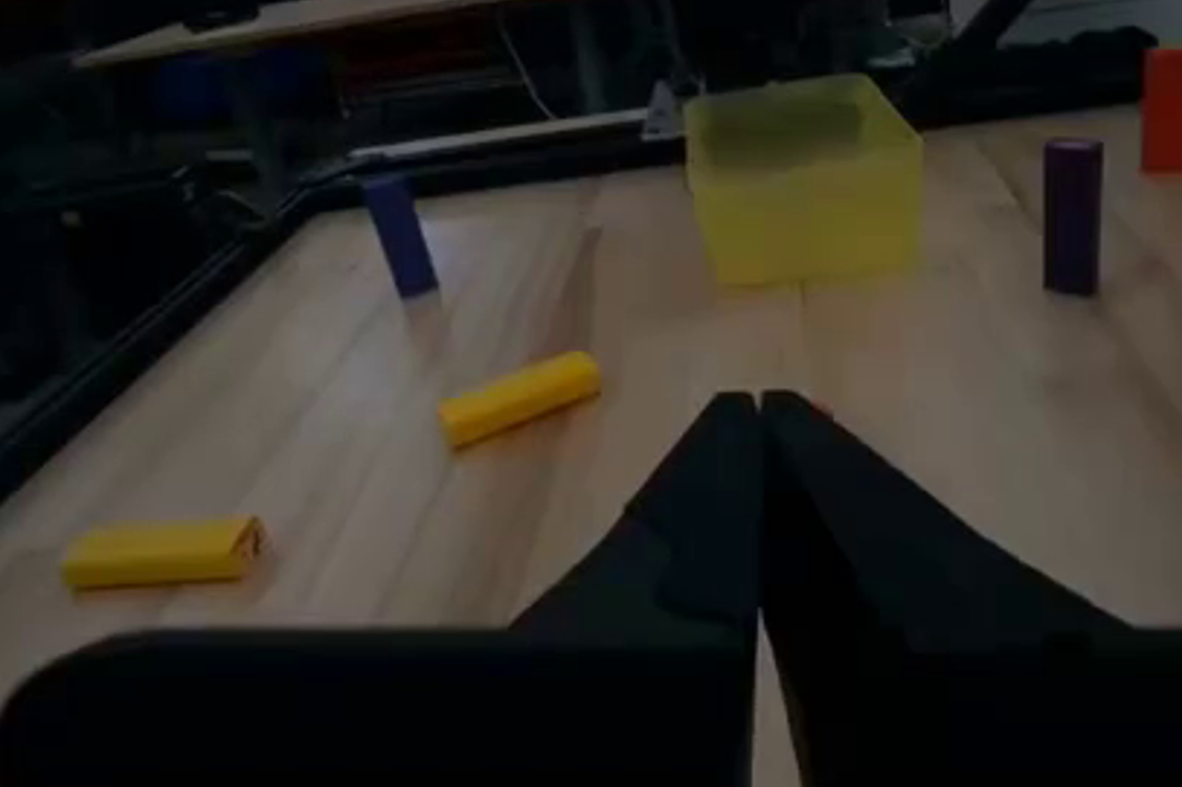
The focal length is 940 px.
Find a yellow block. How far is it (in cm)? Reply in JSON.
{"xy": [550, 384], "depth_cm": 43.8}
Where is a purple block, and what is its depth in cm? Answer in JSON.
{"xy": [390, 196], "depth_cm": 56.6}
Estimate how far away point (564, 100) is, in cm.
327.6
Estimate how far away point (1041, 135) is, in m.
0.679
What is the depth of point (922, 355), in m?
0.436
